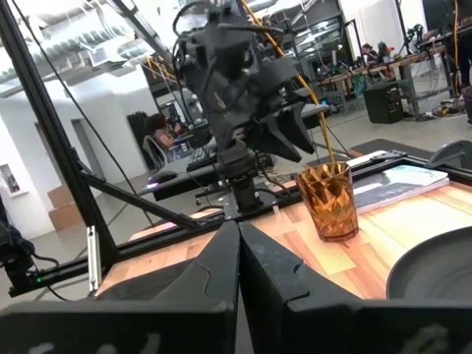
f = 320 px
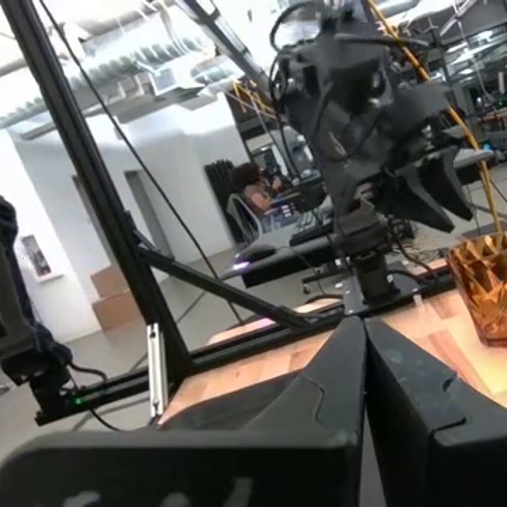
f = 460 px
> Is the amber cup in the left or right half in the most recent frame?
right
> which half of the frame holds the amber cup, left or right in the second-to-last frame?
right
